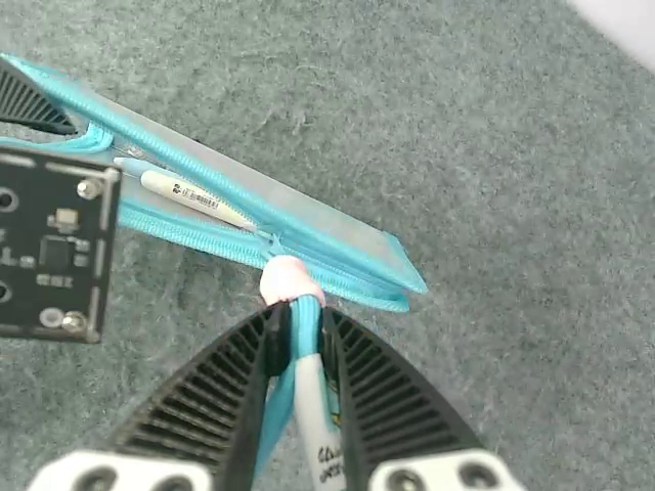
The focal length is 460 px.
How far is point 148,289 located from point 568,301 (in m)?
0.297

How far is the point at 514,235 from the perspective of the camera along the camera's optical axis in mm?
345

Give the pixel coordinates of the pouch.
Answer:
(308,230)

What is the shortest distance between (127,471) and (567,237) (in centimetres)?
35.1

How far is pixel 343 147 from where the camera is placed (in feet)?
1.083

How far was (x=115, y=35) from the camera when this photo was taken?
0.312 meters

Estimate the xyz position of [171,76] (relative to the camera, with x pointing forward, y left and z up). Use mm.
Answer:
(315, 113, 116)

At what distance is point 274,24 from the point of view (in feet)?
1.090

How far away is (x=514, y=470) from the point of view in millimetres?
323

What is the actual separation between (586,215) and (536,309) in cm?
8.5

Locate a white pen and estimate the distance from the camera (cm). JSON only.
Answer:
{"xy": [312, 410], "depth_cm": 11.0}

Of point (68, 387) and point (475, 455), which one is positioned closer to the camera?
point (475, 455)

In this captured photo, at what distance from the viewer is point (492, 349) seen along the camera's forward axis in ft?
1.086

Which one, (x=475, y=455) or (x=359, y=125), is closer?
(x=475, y=455)

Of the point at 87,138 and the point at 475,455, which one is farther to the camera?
the point at 87,138

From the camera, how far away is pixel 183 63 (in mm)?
317

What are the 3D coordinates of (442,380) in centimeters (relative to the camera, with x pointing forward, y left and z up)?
(32.2, -7.3, -9.3)

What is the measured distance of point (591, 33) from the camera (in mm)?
380

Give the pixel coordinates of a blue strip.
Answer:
(271, 410)

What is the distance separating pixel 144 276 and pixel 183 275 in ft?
0.078
